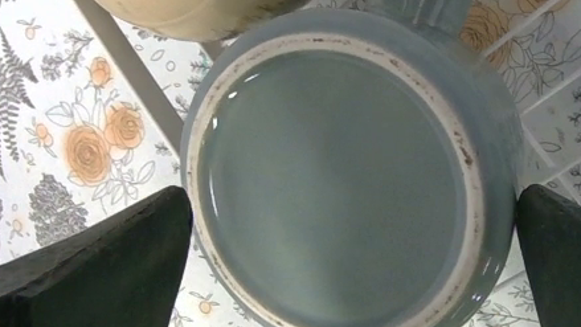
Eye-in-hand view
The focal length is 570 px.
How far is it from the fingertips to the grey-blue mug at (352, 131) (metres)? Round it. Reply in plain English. From the fingertips, the distance to the grey-blue mug at (352, 131) comes to 0.02 metres.
